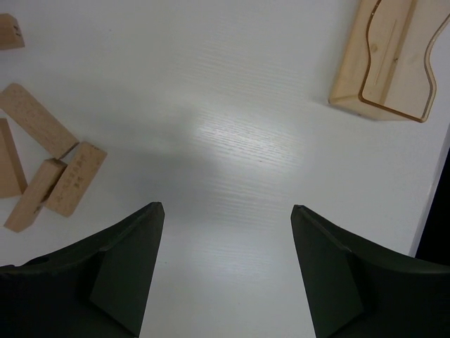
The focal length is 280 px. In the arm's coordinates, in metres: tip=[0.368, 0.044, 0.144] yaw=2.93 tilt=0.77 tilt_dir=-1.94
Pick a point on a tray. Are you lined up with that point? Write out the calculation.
Tray: at (383, 63)
Spot straight below the gripper: (204, 177)
Gap right in the picture ≈ 0.210 m
Gap up in the picture ≈ 0.131 m
Picture right, in the arm's axes = (cos(yaw), sin(yaw)) = (cos(2.93), sin(2.93)) = (-0.978, 0.210)
Picture up, in the arm's axes = (-sin(yaw), cos(yaw)) = (-0.210, -0.978)
Move = gap right × picture right + gap up × picture up = 0.210 × (-0.978, 0.210) + 0.131 × (-0.210, -0.978) = (-0.233, -0.084) m
Target = tip + move = (0.368, 0.044) + (-0.233, -0.084) = (0.135, -0.040) m
Length of the move = √((-0.233)² + (-0.084)²) = 0.248 m
Lined up (within 0.02 m)? 0.248 ≥ 0.02, so no
